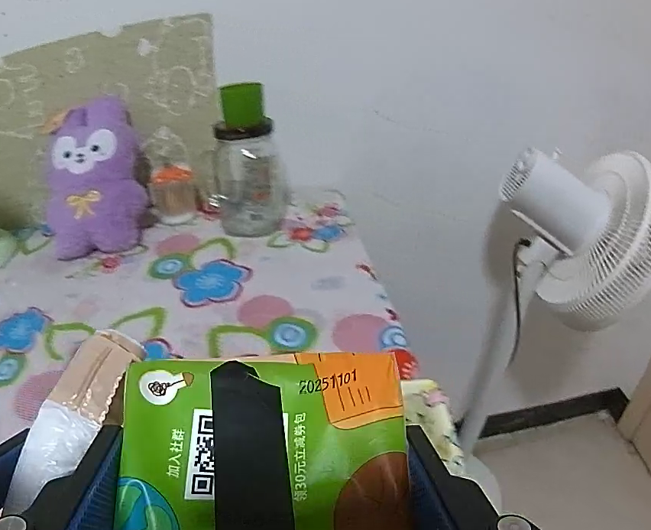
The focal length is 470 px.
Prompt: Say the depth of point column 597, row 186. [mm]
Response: approx. 630 mm

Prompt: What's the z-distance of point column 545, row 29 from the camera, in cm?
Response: approx. 64.6 cm

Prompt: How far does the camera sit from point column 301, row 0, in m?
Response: approx. 0.586 m

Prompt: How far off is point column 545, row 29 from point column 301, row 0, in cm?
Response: approx. 39.7 cm

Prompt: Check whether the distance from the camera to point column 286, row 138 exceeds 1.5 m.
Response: no

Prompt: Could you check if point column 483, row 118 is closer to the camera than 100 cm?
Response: yes

